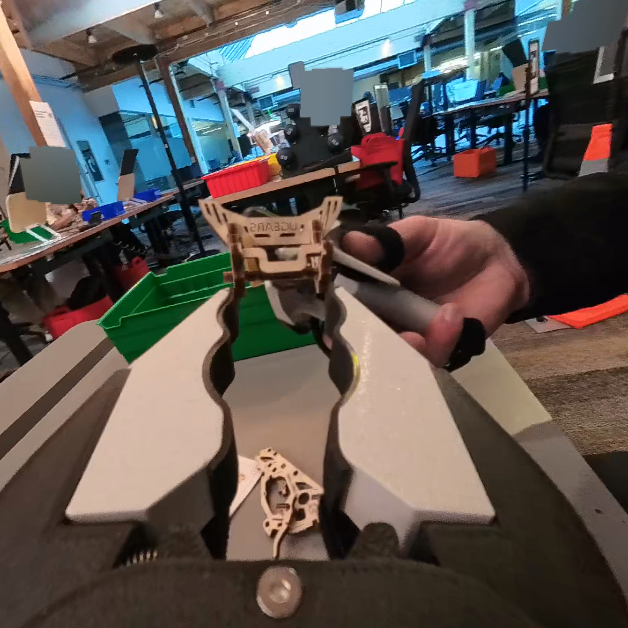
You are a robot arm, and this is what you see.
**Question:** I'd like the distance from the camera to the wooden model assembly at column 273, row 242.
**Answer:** 14.1 cm

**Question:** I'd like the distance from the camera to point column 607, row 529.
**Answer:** 22.9 cm

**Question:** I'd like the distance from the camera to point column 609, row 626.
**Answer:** 5.1 cm

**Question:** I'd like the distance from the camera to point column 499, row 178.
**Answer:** 439.1 cm

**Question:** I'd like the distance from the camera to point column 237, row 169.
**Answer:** 169.6 cm

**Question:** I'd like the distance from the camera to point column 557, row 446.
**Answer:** 28.7 cm

